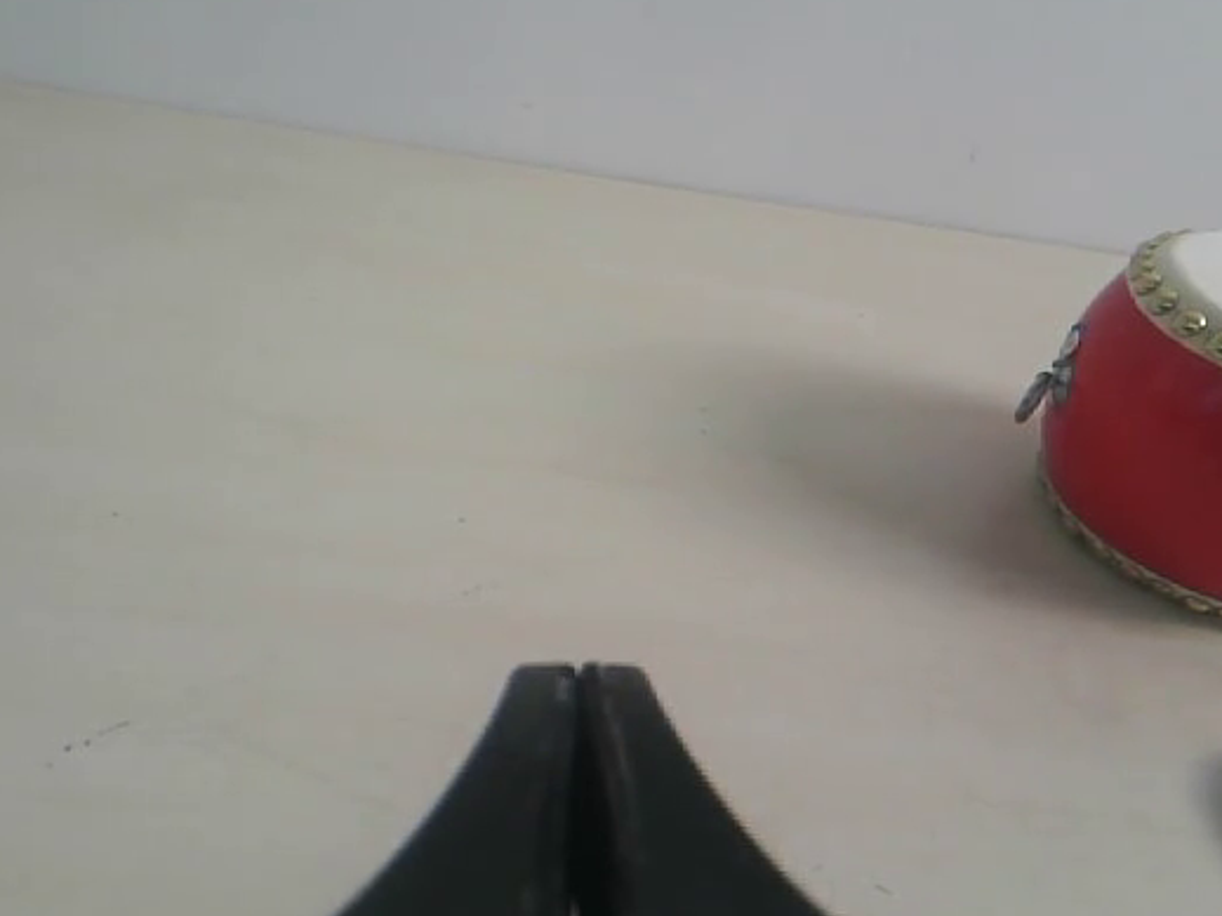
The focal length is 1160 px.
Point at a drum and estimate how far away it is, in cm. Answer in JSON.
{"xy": [1209, 432], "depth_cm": 39.1}
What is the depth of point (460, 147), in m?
0.676
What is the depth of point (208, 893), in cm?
28.6
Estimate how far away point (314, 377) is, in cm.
47.2
